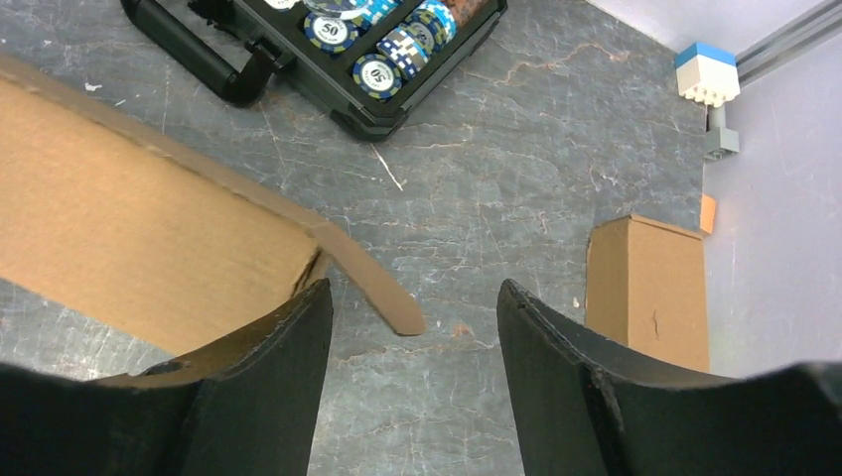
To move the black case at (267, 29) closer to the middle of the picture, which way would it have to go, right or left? Right.
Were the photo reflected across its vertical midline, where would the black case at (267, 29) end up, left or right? Right.
